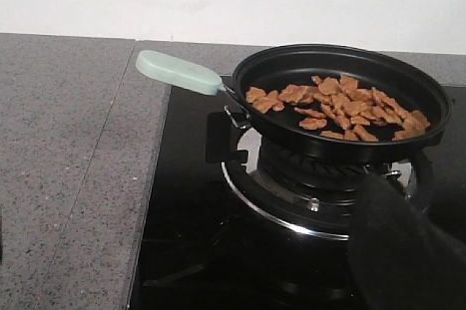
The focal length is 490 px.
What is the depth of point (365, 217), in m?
0.10
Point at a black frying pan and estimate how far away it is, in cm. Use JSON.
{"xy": [276, 67], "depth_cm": 45.2}
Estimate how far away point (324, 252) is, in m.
0.35
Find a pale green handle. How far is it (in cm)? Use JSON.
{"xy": [184, 74], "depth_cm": 34.8}
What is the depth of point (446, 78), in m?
0.60
